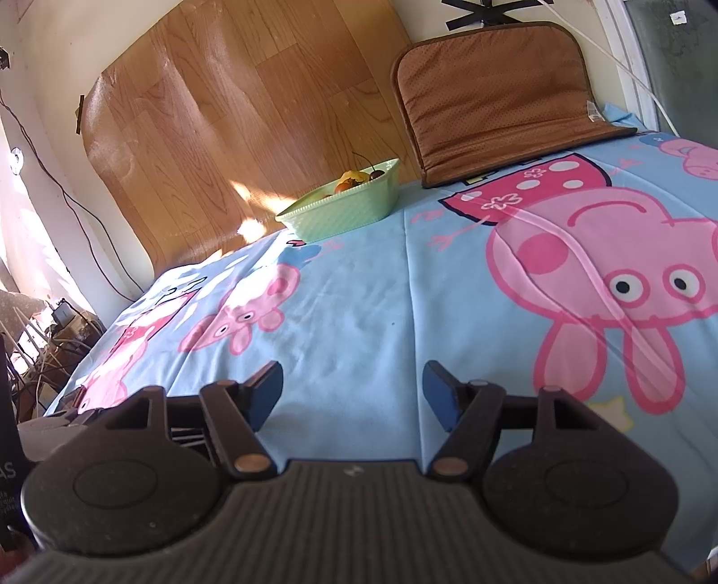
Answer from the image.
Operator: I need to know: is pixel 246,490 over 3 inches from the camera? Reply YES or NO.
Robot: NO
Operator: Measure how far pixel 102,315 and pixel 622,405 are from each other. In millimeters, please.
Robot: around 988 millimeters
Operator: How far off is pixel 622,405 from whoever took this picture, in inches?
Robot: around 4.1 inches
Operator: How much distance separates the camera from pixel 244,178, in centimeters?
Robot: around 61.9 centimeters
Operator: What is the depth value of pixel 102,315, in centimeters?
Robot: around 70.8 centimeters
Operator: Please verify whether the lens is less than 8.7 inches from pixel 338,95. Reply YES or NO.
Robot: NO
